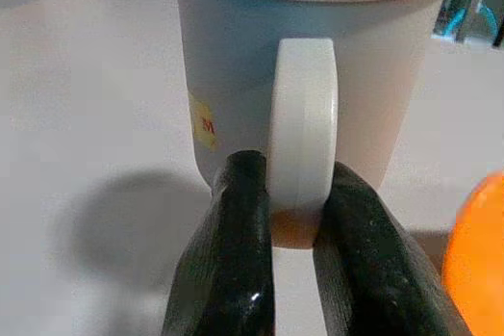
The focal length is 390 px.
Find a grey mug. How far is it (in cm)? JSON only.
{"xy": [313, 41], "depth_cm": 9.4}
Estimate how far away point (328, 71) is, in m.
0.082
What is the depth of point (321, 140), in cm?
7.2
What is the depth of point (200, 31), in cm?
11.6
